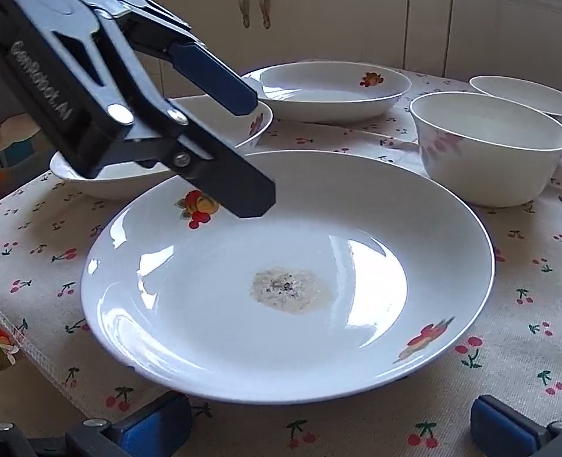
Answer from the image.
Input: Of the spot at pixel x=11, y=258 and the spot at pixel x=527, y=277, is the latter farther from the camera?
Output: nope
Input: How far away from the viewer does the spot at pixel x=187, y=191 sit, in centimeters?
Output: 24.8 cm
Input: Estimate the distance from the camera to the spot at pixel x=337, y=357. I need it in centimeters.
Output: 16.2 cm
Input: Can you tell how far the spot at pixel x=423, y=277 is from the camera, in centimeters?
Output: 18.9 cm
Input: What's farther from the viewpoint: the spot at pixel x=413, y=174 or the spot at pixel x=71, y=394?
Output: the spot at pixel x=413, y=174
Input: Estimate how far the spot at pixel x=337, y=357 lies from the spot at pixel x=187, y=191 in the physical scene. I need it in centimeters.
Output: 13.5 cm
